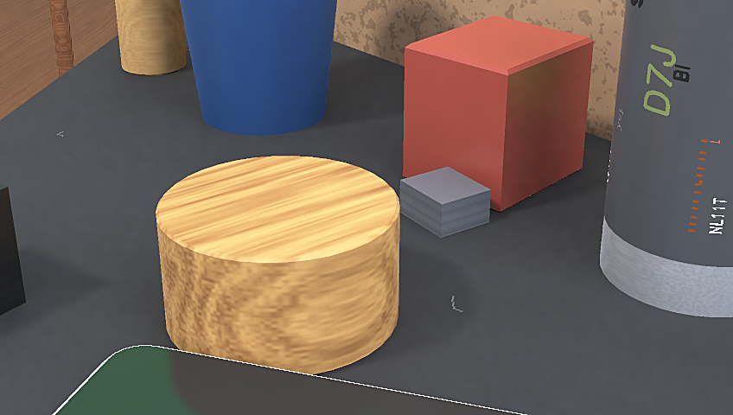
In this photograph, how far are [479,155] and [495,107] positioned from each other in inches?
0.70

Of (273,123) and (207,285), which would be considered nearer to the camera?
(207,285)

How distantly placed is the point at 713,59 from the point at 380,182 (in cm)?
8.7

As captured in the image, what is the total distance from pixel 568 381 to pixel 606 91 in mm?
160

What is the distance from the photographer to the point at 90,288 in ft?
0.990

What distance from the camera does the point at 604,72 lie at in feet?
1.283

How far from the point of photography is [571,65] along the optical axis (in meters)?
0.348

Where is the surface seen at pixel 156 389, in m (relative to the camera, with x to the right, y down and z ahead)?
(-0.047, 0.041, 0.245)

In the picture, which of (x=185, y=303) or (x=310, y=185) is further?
(x=310, y=185)

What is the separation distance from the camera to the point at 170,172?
1.223ft

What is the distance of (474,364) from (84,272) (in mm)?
116

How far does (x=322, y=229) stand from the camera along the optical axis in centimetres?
26.1

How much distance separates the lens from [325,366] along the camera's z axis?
0.263 m

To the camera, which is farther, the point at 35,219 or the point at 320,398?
the point at 35,219

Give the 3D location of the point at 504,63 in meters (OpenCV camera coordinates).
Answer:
(0.041, -0.043, 0.329)

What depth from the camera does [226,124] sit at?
40.4 cm

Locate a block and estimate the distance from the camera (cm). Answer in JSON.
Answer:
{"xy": [444, 201], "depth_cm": 32.6}

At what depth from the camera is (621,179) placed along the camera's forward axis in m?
0.291
